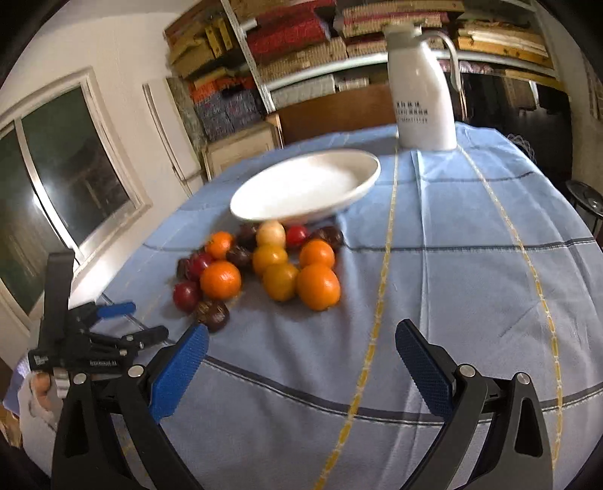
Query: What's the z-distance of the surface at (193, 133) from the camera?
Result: 143.0 centimeters.
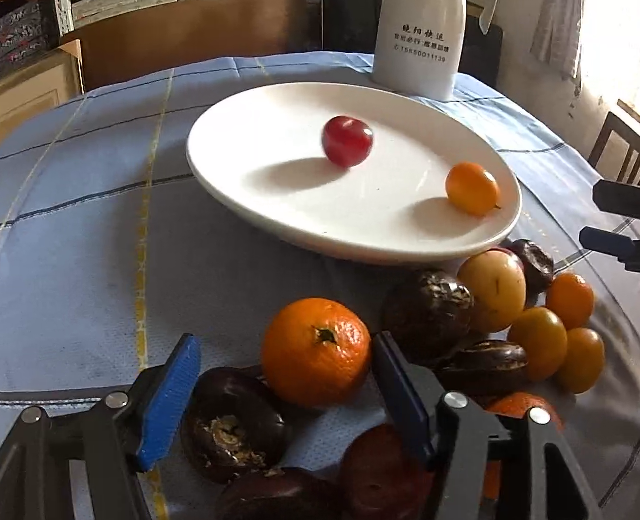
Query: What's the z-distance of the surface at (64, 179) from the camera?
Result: 21.7 centimeters.
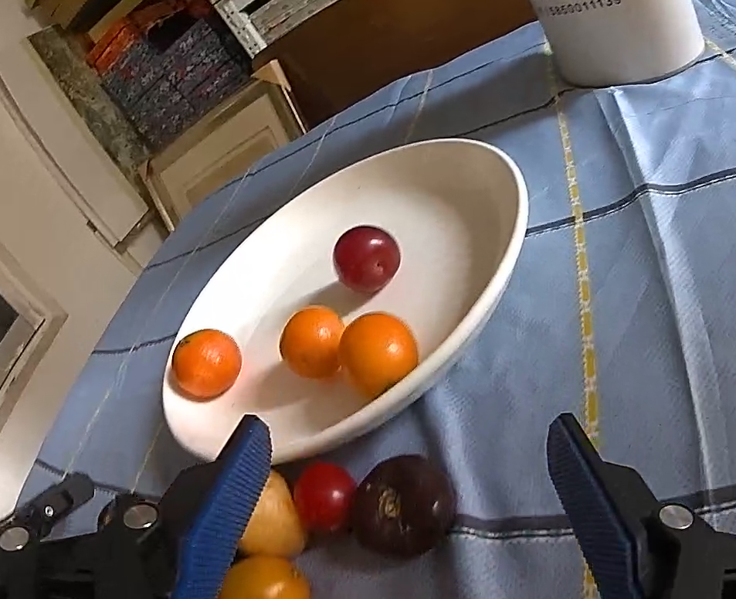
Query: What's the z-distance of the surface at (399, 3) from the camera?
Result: 100.7 centimeters.
